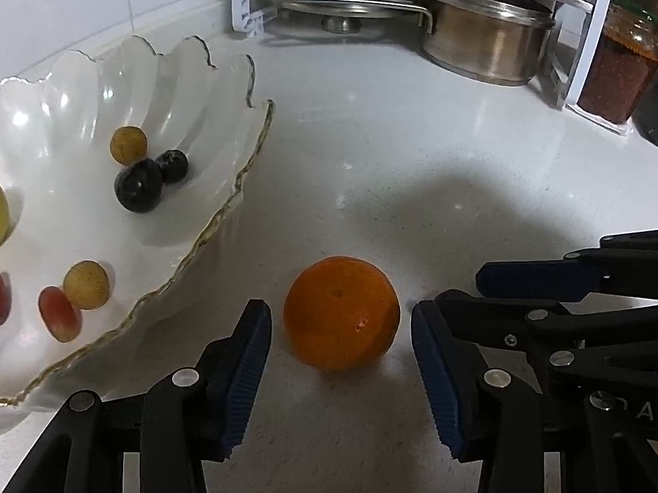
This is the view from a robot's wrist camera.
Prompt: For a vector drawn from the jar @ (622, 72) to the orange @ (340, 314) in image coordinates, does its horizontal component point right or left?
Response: Left

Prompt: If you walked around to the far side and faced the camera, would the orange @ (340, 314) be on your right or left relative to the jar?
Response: Right

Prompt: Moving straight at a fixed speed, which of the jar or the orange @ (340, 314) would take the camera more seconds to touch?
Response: The jar

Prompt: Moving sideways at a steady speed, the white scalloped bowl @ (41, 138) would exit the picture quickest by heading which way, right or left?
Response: Left

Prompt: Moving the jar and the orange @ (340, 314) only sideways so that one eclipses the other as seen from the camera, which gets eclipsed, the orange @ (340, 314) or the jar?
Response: The jar

